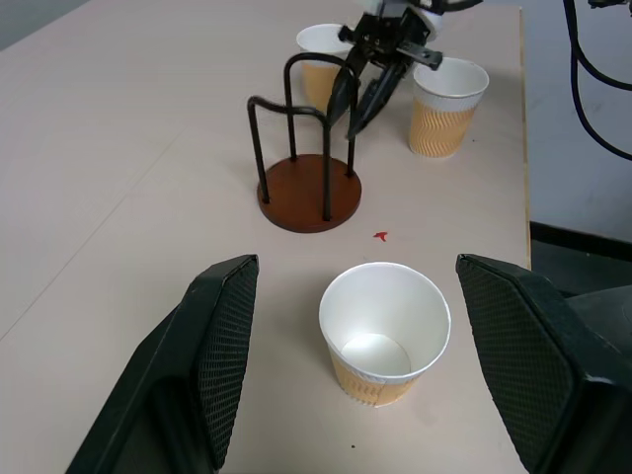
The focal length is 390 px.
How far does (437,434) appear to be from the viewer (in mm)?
267

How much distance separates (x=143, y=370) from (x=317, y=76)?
432 millimetres

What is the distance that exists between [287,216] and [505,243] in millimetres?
209

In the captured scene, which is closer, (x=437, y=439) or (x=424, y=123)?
(x=437, y=439)

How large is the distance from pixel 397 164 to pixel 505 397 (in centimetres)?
37.9

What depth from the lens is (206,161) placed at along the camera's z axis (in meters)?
0.43

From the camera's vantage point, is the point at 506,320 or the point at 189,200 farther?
the point at 189,200

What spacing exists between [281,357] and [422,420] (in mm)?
110

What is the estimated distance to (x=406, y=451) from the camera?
0.859 ft

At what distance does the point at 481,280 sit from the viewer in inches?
3.57

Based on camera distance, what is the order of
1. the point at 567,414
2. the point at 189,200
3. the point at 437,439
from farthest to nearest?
the point at 189,200 → the point at 437,439 → the point at 567,414

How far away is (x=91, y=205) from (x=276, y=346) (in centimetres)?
25.4

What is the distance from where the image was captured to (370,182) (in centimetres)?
41.8

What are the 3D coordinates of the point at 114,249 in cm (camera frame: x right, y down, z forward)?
(-19.0, 1.2, 36.6)

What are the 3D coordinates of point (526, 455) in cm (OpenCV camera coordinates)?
(3.9, 4.0, 7.1)

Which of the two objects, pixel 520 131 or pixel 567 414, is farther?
pixel 520 131

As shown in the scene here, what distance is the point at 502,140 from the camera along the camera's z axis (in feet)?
1.51

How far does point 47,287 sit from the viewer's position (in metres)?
0.34

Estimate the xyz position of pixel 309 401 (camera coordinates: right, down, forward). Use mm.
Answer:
(-4, 118, 279)

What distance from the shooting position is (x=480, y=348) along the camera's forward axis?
0.303ft

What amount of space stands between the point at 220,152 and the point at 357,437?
0.32m

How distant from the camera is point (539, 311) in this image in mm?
68

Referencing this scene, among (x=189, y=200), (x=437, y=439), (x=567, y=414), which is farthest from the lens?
(x=189, y=200)
